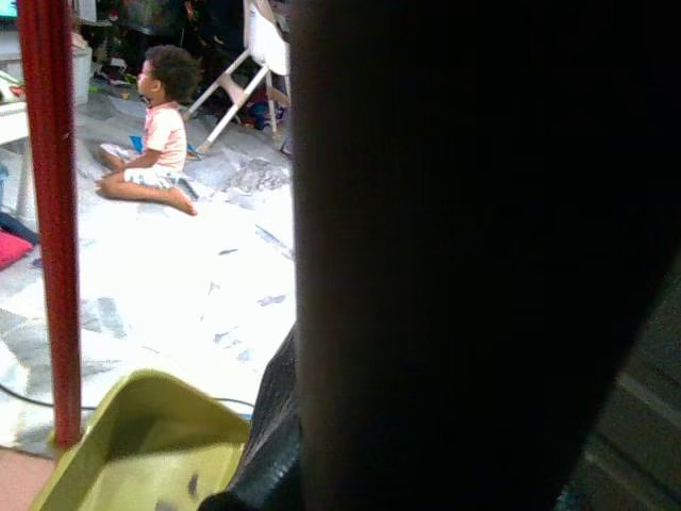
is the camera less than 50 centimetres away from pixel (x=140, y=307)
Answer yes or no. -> No
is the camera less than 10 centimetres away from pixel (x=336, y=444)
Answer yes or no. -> Yes
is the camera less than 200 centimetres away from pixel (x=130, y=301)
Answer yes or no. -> Yes
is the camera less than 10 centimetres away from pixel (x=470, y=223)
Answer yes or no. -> Yes
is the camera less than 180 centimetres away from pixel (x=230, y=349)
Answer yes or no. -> Yes
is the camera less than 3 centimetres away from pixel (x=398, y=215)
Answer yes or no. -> No
